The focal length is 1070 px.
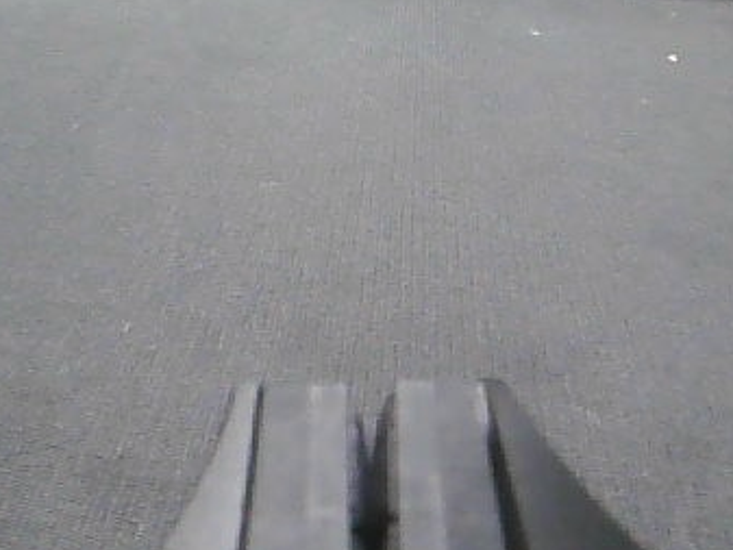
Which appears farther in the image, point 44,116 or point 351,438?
point 44,116

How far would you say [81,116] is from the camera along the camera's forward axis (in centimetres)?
55.1

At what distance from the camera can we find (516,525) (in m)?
0.09

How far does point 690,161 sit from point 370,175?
17.1 centimetres

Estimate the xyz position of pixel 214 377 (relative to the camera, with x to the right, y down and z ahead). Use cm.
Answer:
(-5.1, 3.4, 36.6)

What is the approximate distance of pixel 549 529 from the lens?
0.09m

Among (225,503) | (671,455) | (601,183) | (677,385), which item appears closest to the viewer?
(225,503)

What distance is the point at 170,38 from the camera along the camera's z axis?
2.202ft

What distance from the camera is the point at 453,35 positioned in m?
0.72

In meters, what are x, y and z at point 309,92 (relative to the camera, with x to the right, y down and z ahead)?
(-0.032, -0.104, 0.606)

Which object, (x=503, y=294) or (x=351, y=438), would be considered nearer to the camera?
(x=351, y=438)

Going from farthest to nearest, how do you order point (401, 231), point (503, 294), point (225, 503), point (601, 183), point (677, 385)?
point (601, 183)
point (401, 231)
point (503, 294)
point (677, 385)
point (225, 503)

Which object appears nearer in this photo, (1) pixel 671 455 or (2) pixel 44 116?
(1) pixel 671 455

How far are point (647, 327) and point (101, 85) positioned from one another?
0.33 meters

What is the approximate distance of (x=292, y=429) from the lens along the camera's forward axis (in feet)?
0.34

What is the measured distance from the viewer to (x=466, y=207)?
493mm

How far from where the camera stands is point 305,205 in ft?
1.58

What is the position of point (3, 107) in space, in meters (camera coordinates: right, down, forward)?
(-0.189, -0.087, 0.555)

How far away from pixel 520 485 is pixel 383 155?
44.7 cm

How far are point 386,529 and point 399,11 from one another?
69.9 cm

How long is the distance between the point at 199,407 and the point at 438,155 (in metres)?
0.23

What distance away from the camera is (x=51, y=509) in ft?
1.01

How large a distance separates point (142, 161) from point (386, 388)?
0.20 m
